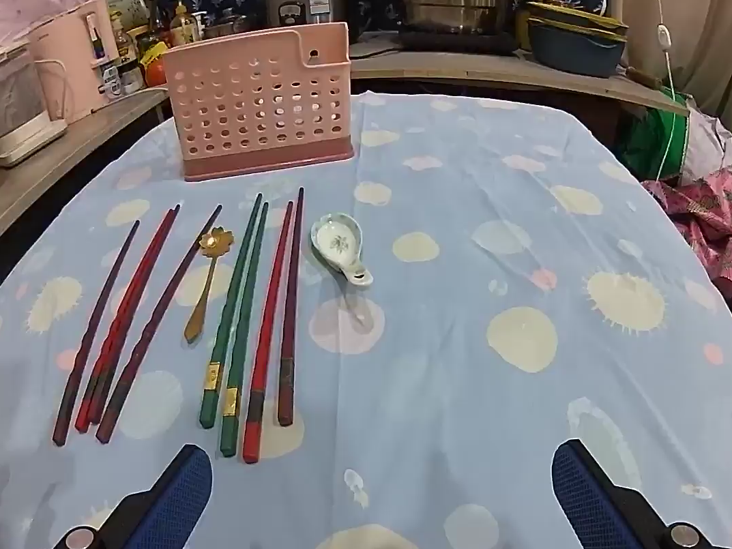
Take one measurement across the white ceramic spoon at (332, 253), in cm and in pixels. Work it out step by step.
Physical size ≈ 3.4 cm
Opposite edges: (317, 257), (362, 247)
Size in pixels = √((362 - 317)² + (257 - 247)²) = 46 px
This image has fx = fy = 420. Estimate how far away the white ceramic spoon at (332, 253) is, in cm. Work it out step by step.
Depth = focal length × physical size / size in pixels = 420 × 3.4 / 46 = 31.0 cm
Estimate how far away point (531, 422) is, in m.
0.20
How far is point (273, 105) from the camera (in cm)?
35.9
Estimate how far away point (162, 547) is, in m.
0.08
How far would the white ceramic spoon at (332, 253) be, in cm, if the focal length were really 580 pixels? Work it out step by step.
Depth = focal length × physical size / size in pixels = 580 × 3.4 / 46 = 42.9 cm
